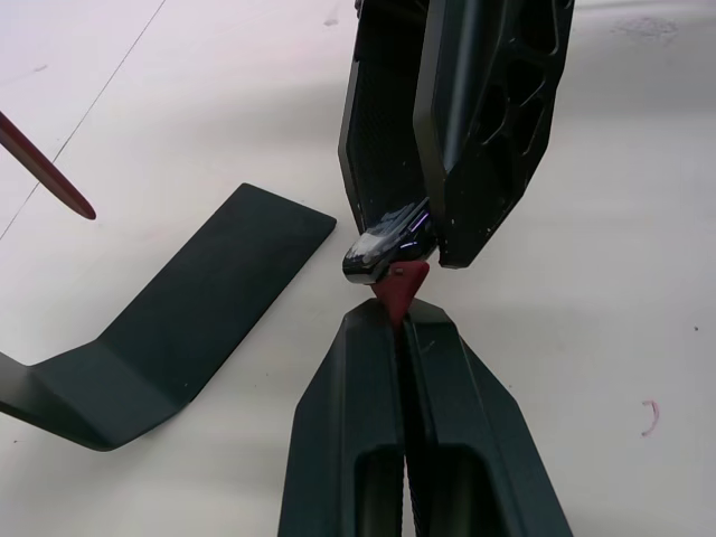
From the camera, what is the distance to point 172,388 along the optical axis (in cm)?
15.9

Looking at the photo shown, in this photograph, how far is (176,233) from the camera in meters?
0.206

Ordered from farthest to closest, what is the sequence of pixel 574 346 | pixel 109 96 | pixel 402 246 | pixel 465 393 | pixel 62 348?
pixel 109 96 > pixel 62 348 > pixel 574 346 > pixel 402 246 > pixel 465 393

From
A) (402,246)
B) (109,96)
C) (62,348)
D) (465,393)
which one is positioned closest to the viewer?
(465,393)

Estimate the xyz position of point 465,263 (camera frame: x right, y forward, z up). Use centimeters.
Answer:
(2.3, 9.0, 0.1)

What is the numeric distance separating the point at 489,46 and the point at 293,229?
12.6 centimetres

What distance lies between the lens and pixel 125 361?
0.556 ft

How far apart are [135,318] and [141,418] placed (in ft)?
0.154

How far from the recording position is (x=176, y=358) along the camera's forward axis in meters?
0.166

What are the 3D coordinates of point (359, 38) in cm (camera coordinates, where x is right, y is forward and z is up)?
(0.2, 12.2, 6.4)

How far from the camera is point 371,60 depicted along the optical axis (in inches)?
4.81

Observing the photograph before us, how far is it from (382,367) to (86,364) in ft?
0.488

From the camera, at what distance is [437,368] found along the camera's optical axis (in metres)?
0.068

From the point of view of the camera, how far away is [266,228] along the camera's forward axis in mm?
194

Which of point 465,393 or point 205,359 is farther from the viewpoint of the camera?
point 205,359

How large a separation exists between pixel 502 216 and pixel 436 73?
33mm

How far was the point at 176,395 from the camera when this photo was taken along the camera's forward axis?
0.157 meters

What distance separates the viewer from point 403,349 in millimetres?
77

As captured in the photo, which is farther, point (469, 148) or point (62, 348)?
point (62, 348)

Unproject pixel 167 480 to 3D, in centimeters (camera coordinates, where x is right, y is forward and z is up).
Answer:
(-6.0, 14.1, -6.9)

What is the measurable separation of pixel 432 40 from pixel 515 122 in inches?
0.82

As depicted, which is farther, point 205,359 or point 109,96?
point 109,96

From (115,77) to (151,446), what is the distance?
0.268 meters
